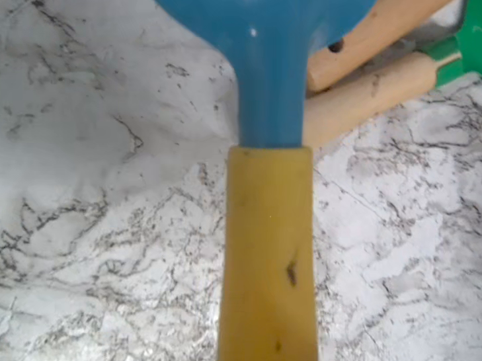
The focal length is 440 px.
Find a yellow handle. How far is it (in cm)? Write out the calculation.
Position in the image: (268, 359)
Opposite edges: (219, 340), (317, 341)
Span in the image = √((317 - 219)² + (341 - 340)²) = 98 px
True span ≈ 1.7 cm
Distance from the camera = focal length · true span / span in the image = 440 · 1.7 / 98 = 7.6 cm
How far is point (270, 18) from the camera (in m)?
0.090
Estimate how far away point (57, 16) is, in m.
0.164
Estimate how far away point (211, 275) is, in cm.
18.6
